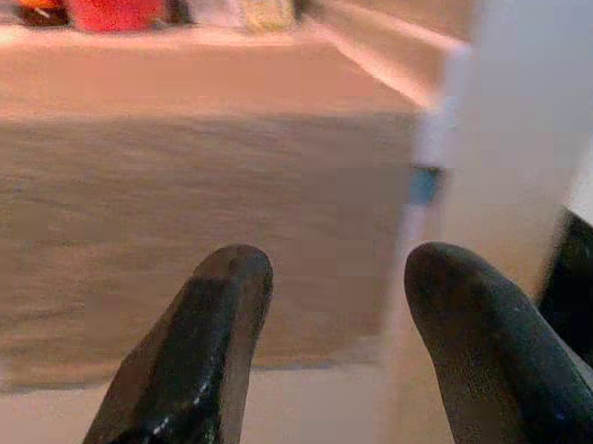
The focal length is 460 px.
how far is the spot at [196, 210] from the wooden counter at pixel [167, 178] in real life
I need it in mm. Around 20 millimetres, point to point.
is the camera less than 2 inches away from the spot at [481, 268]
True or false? false
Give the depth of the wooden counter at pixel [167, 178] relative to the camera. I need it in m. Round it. 0.21 metres or so.
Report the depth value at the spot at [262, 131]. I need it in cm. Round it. I'd say 20 centimetres.
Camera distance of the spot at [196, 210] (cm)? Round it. Depth: 22 centimetres.
